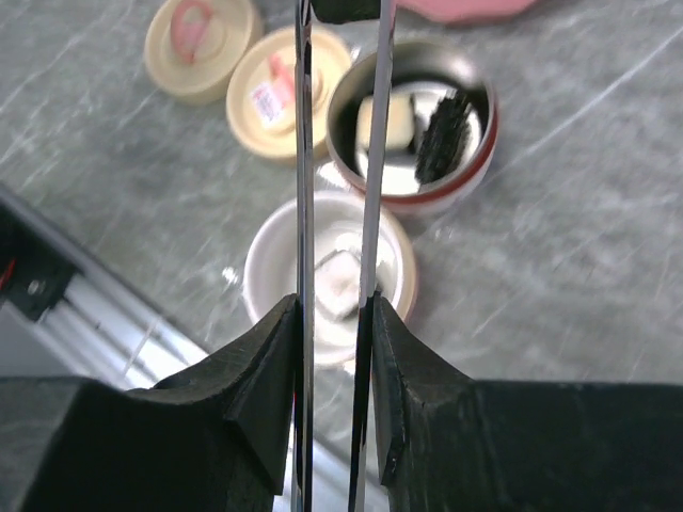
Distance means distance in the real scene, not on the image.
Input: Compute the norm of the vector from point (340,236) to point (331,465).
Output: Approx. 166 mm.
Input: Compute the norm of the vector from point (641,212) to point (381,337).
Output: Approx. 257 mm.
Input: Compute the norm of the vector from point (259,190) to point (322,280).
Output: Approx. 118 mm.
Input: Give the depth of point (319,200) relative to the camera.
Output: Approx. 279 mm.
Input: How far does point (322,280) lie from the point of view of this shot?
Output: Approx. 286 mm.
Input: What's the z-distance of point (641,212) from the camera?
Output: Approx. 275 mm.
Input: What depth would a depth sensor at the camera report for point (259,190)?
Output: Approx. 359 mm.
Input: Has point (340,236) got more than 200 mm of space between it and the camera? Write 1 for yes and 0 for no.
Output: 1
